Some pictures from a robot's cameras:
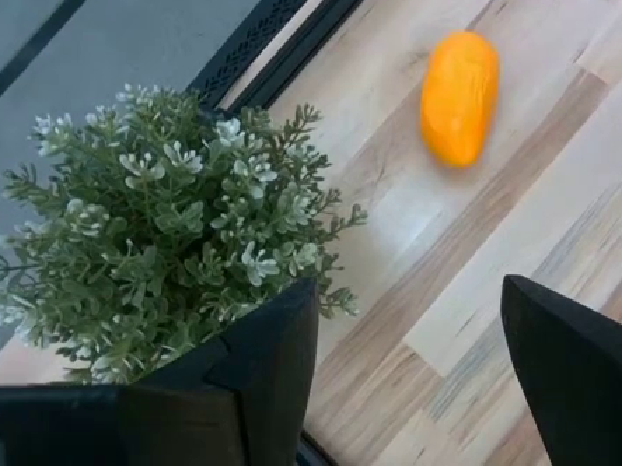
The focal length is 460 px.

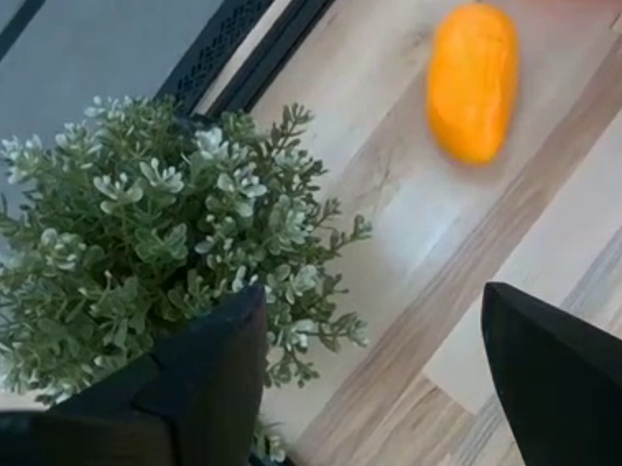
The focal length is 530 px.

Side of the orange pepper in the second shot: right.
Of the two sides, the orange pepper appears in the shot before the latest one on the right.
